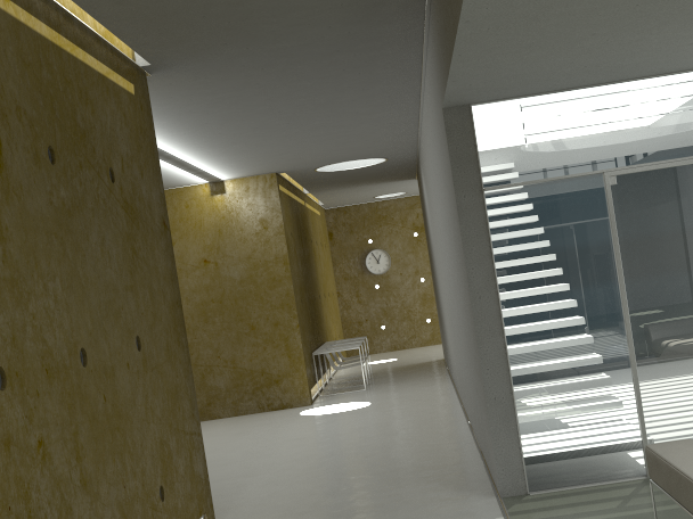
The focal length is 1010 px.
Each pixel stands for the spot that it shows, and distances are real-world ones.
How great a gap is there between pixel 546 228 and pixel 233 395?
8.17m

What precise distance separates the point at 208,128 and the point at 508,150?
12.8 ft

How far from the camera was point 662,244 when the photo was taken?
677 cm

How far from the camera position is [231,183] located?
1422 centimetres

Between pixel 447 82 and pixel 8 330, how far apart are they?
3005mm

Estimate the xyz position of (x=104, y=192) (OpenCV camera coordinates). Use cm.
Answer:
(-137, -37, 579)

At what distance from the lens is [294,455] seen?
32.8ft

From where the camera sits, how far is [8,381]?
4053mm

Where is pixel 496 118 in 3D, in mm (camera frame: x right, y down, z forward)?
(1022, -956, 6890)

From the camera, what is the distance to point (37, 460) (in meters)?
4.20

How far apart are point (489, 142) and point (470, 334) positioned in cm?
156

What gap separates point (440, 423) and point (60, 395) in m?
6.50

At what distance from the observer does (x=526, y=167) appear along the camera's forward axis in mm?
6872

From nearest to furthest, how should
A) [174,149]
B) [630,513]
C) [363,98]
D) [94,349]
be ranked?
[94,349] < [630,513] < [363,98] < [174,149]

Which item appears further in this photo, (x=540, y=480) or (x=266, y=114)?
(x=266, y=114)

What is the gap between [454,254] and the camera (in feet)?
27.3

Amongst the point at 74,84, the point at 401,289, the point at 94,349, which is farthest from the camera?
the point at 401,289

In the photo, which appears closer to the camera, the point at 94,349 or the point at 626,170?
the point at 94,349

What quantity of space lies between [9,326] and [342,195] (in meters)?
15.4

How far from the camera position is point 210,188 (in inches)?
560

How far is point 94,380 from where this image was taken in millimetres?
5084

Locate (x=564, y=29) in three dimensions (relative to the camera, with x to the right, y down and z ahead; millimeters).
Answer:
(1079, -1139, 5006)

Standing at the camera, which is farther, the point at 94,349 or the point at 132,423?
the point at 132,423
